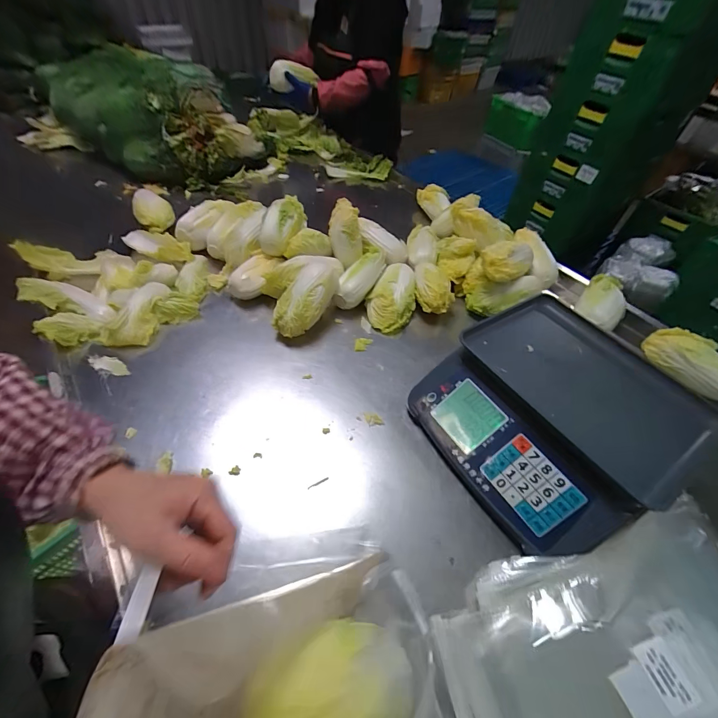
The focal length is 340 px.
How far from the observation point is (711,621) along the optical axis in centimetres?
41.0

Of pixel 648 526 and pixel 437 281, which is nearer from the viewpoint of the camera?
pixel 648 526

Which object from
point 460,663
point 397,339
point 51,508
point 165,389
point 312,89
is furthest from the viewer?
point 312,89

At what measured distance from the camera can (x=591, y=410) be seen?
55.6 cm

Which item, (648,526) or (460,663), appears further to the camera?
(648,526)

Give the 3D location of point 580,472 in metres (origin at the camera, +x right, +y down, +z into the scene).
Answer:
(0.296, 0.152, 0.455)

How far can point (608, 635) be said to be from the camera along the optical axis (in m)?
0.41

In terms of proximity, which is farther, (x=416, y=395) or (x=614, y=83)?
(x=614, y=83)

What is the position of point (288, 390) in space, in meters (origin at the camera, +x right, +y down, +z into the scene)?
(-0.131, 0.059, 0.631)

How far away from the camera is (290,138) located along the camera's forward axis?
1.30 metres

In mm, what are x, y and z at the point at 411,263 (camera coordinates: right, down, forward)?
(133, -240, 855)

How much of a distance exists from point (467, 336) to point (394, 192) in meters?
0.83

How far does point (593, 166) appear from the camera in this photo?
5.418ft

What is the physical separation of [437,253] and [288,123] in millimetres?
977

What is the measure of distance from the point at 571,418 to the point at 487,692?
38.9 centimetres

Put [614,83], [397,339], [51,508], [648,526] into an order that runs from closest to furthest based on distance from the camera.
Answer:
1. [51,508]
2. [648,526]
3. [397,339]
4. [614,83]

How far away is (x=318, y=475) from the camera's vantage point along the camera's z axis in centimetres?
52.4

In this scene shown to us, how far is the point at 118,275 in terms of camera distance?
75.7 centimetres

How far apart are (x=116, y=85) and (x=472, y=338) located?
4.266ft

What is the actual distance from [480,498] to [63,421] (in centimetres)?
50.4

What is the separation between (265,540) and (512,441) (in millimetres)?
373

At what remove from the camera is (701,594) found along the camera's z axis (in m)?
0.42

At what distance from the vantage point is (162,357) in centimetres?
66.0
